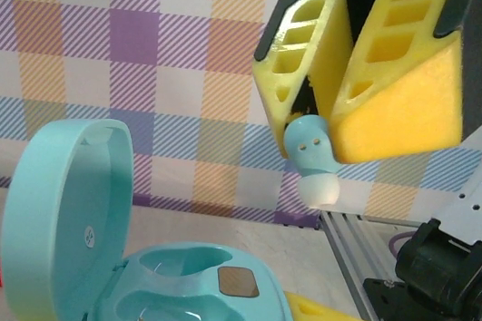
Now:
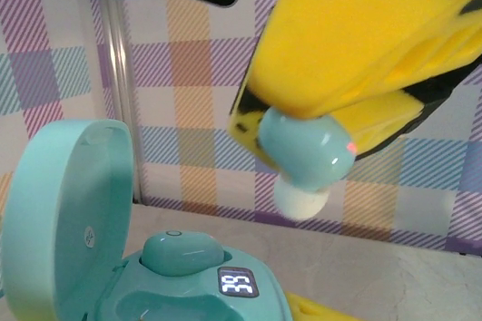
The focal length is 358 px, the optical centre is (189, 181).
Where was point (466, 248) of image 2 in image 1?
[288, 220]
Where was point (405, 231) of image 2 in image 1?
[244, 207]
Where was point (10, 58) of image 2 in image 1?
out of view
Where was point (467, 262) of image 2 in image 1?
[287, 232]
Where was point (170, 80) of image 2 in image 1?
[14, 44]
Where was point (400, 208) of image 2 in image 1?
[241, 186]
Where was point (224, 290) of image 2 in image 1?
moved
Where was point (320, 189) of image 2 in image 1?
moved
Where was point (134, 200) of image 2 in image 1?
out of view
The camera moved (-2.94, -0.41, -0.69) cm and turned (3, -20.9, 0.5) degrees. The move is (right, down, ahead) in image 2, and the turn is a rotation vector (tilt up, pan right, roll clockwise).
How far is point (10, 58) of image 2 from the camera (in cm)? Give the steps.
Match in image 1: out of view, so can't triangulate
Depth by eye ≈ 54.7 cm
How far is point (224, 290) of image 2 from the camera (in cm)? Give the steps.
Match in image 1: it moved, so can't triangulate
Depth by eye ≈ 7.4 cm
